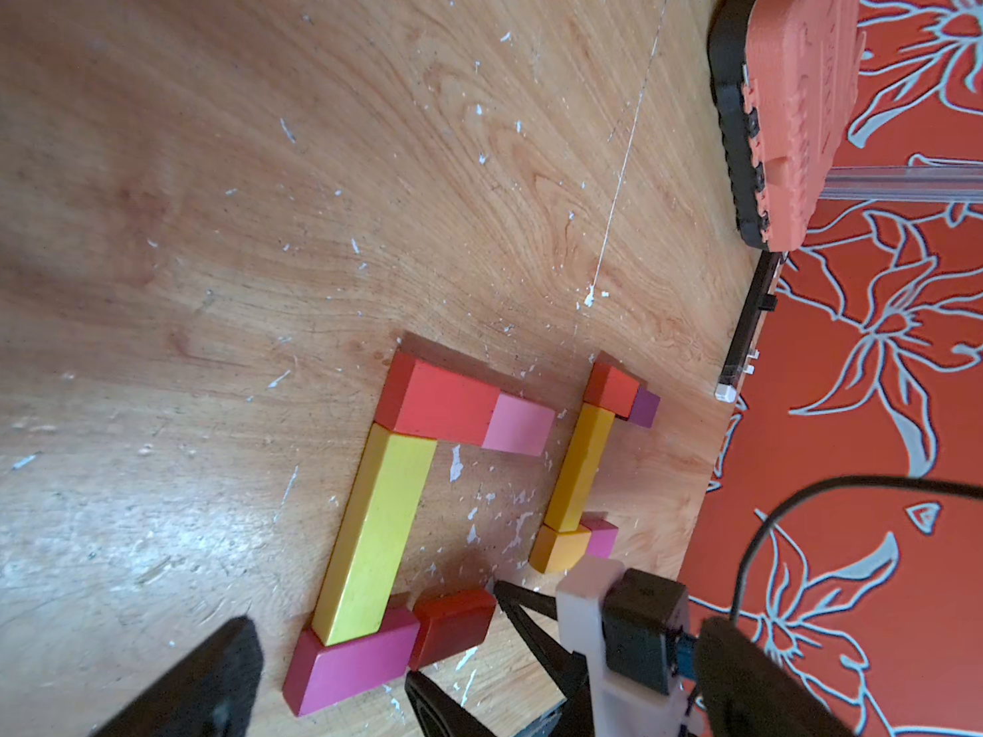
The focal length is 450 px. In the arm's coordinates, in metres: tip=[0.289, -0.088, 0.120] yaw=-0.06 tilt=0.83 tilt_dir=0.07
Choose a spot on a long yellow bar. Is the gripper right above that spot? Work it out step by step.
Long yellow bar: at (377, 531)
Going straight down, the gripper lands at: (263, 462)
Error right in the picture ≈ 0.037 m
Error up in the picture ≈ -0.043 m
Picture right, in the arm's axes = (cos(yaw), sin(yaw)) = (cos(-0.06), sin(-0.06)) = (0.998, -0.060)
Picture up, in the arm's axes = (-sin(yaw), cos(yaw)) = (0.060, 0.998)
Move = error right · picture right + error up · picture up = 0.037 · (0.998, -0.060) + (-0.043) · (0.060, 0.998) = (0.034, -0.045) m
New position = tip + move = (0.289, -0.088) + (0.034, -0.045) = (0.323, -0.133) m
Distance to move = √(0.034² + (-0.045)²) = 0.056 m
Lined up (within 0.02 m)? 0.056 ≥ 0.02, so no
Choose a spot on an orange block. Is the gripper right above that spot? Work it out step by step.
Orange block: at (558, 549)
Going straight down, the gripper lands at: (263, 462)
Error right in the picture ≈ 0.186 m
Error up in the picture ≈ -0.144 m
Picture right, in the arm's axes = (cos(yaw), sin(yaw)) = (cos(-0.06), sin(-0.06)) = (0.998, -0.060)
Picture up, in the arm's axes = (-sin(yaw), cos(yaw)) = (0.060, 0.998)
Move = error right · picture right + error up · picture up = 0.186 · (0.998, -0.060) + (-0.144) · (0.060, 0.998) = (0.177, -0.155) m
New position = tip + move = (0.289, -0.088) + (0.177, -0.155) = (0.466, -0.243) m
Distance to move = √(0.177² + (-0.155)²) = 0.235 m
Lined up (within 0.02 m)? 0.235 ≥ 0.02, so no
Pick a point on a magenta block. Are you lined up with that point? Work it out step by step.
Magenta block: at (348, 664)
Going straight down, the gripper lands at: (263, 462)
Error right in the picture ≈ 0.015 m
Error up in the picture ≈ -0.099 m
Picture right, in the arm's axes = (cos(yaw), sin(yaw)) = (cos(-0.06), sin(-0.06)) = (0.998, -0.060)
Picture up, in the arm's axes = (-sin(yaw), cos(yaw)) = (0.060, 0.998)
Move = error right · picture right + error up · picture up = 0.015 · (0.998, -0.060) + (-0.099) · (0.060, 0.998) = (0.009, -0.100) m
New position = tip + move = (0.289, -0.088) + (0.009, -0.100) = (0.298, -0.188) m
Distance to move = √(0.009² + (-0.100)²) = 0.100 m
Lined up (within 0.02 m)? 0.100 ≥ 0.02, so no
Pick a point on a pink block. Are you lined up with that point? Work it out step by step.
Pink block: at (520, 428)
Going straight down, the gripper lands at: (263, 462)
Error right in the picture ≈ 0.132 m
Error up in the picture ≈ -0.031 m, after correcting for the viewing angle (in raw pixels, the point is above the landing spot)
Picture right, in the arm's axes = (cos(yaw), sin(yaw)) = (cos(-0.06), sin(-0.06)) = (0.998, -0.060)
Picture up, in the arm's axes = (-sin(yaw), cos(yaw)) = (0.060, 0.998)
Move = error right · picture right + error up · picture up = 0.132 · (0.998, -0.060) + (-0.031) · (0.060, 0.998) = (0.130, -0.039) m
New position = tip + move = (0.289, -0.088) + (0.130, -0.039) = (0.419, -0.127) m
Distance to move = √(0.130² + (-0.039)²) = 0.136 m
Lined up (within 0.02 m)? 0.136 ≥ 0.02, so no
